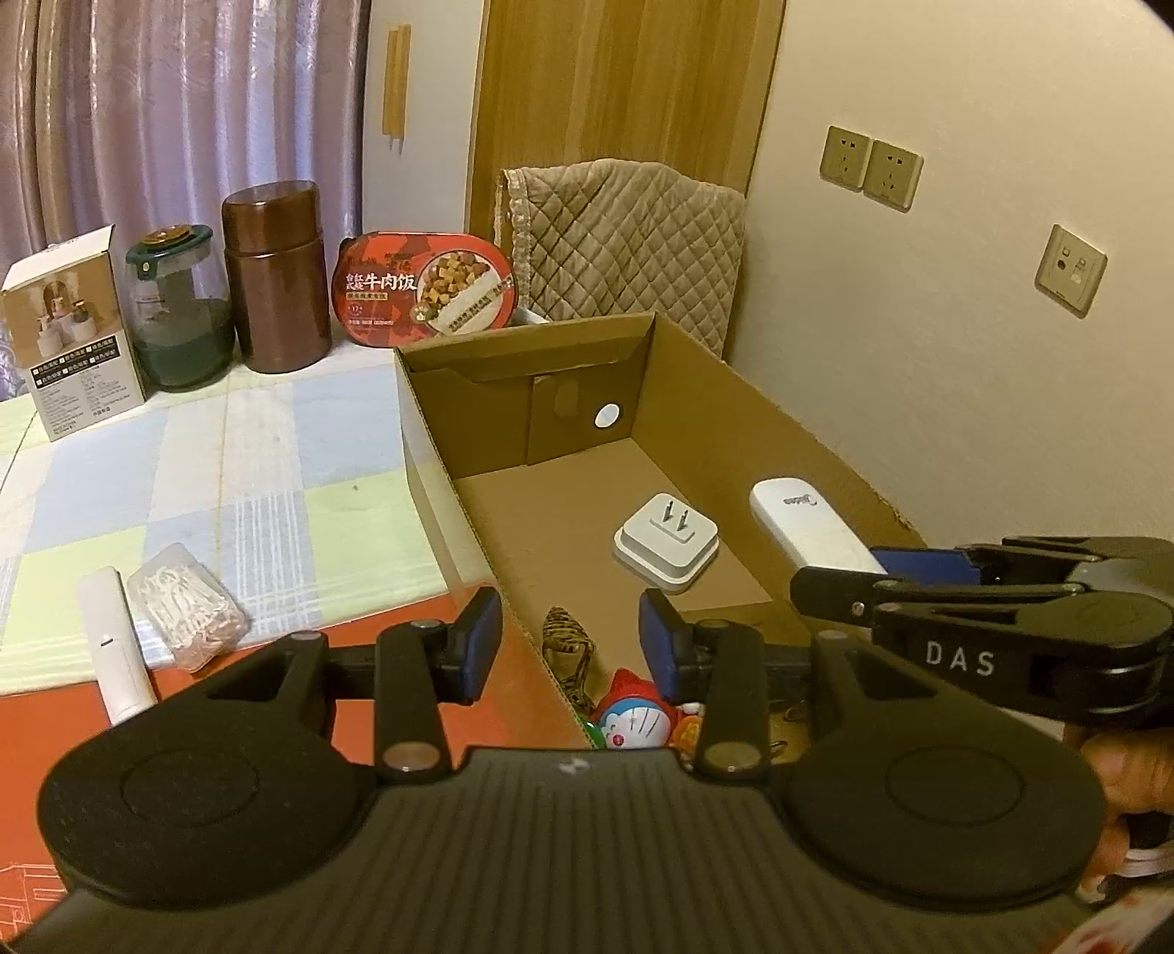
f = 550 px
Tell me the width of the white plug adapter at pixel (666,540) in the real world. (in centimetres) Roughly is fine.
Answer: 6
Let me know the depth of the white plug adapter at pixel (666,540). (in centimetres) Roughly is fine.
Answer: 37
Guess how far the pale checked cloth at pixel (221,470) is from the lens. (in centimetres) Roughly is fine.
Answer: 41
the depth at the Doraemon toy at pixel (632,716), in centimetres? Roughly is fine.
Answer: 26
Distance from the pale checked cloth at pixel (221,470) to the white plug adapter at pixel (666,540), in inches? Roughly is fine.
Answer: 15
